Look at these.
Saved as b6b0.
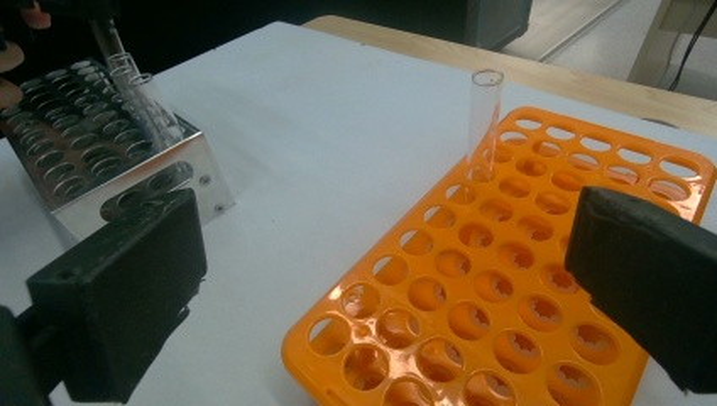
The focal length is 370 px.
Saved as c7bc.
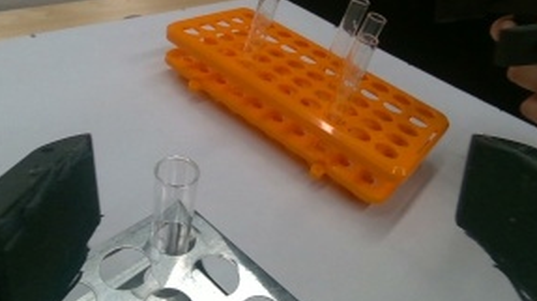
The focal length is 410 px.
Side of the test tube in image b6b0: right.
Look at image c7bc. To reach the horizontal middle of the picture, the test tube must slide right.
